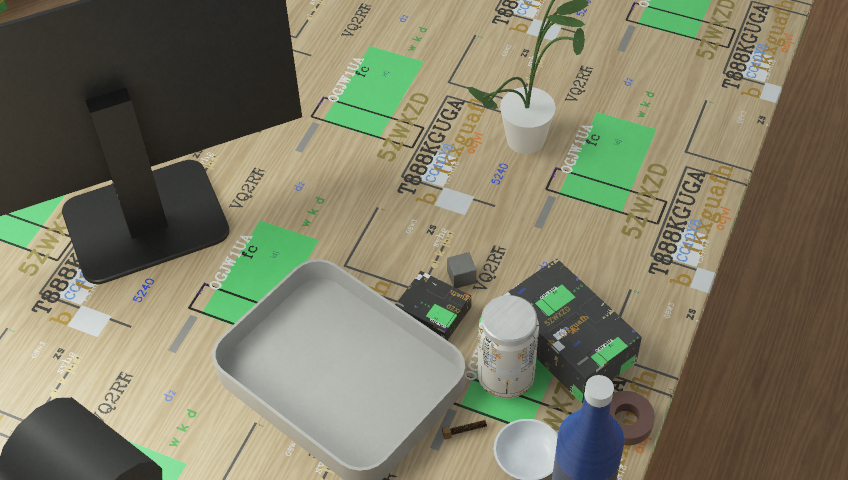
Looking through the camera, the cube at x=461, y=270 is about 181 centimeters away.
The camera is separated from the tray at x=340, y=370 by 175 centimeters.
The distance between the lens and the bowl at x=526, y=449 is 167 centimeters.
